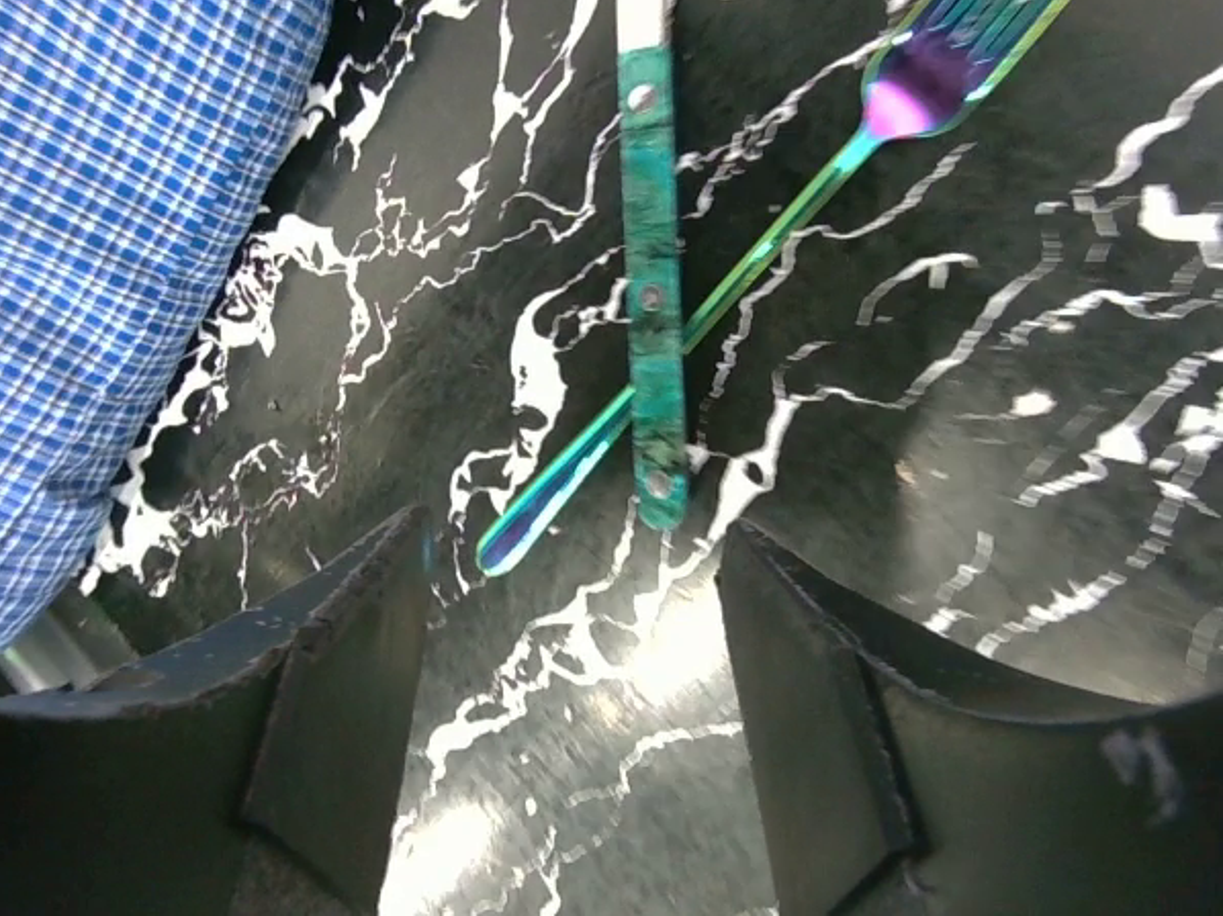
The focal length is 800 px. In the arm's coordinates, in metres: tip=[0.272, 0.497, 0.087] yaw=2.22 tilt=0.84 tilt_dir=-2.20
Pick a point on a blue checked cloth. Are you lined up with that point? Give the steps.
Blue checked cloth: at (99, 199)
Spot straight below the gripper: (637, 494)
Gap right in the picture ≈ -0.133 m
Gap up in the picture ≈ 0.076 m
Picture right, in the arm's axes = (cos(yaw), sin(yaw)) = (cos(2.22), sin(2.22)) = (-0.605, 0.797)
Picture up, in the arm's axes = (-sin(yaw), cos(yaw)) = (-0.797, -0.605)
Move = gap right · picture right + gap up · picture up = -0.133 · (-0.605, 0.797) + 0.076 · (-0.797, -0.605) = (0.020, -0.152) m
New position = tip + move = (0.272, 0.497) + (0.020, -0.152) = (0.292, 0.345) m
Distance to move = √(0.020² + (-0.152)²) = 0.153 m
Lined up (within 0.02 m)? 0.153 ≥ 0.02, so no
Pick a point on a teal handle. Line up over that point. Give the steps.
Teal handle: at (649, 283)
Spot straight below the gripper: (637, 494)
Gap right in the picture ≈ 0.003 m
Gap up in the picture ≈ 0.053 m
Picture right, in the arm's axes = (cos(yaw), sin(yaw)) = (cos(2.22), sin(2.22)) = (-0.605, 0.797)
Picture up, in the arm's axes = (-sin(yaw), cos(yaw)) = (-0.797, -0.605)
Move = gap right · picture right + gap up · picture up = 0.003 · (-0.605, 0.797) + 0.053 · (-0.797, -0.605) = (-0.044, -0.030) m
New position = tip + move = (0.272, 0.497) + (-0.044, -0.030) = (0.228, 0.467) m
Distance to move = √((-0.044)² + (-0.030)²) = 0.053 m
Lined up already (within 0.02 m)? 0.053 ≥ 0.02, so no
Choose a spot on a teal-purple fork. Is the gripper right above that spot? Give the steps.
Teal-purple fork: at (915, 78)
Spot straight below the gripper: (637, 494)
Gap right in the picture ≈ 0.064 m
Gap up in the picture ≈ 0.097 m
Picture right, in the arm's axes = (cos(yaw), sin(yaw)) = (cos(2.22), sin(2.22)) = (-0.605, 0.797)
Picture up, in the arm's axes = (-sin(yaw), cos(yaw)) = (-0.797, -0.605)
Move = gap right · picture right + gap up · picture up = 0.064 · (-0.605, 0.797) + 0.097 · (-0.797, -0.605) = (-0.116, -0.008) m
New position = tip + move = (0.272, 0.497) + (-0.116, -0.008) = (0.156, 0.489) m
Distance to move = √((-0.116)² + (-0.008)²) = 0.116 m
Lined up (within 0.02 m)? 0.116 ≥ 0.02, so no
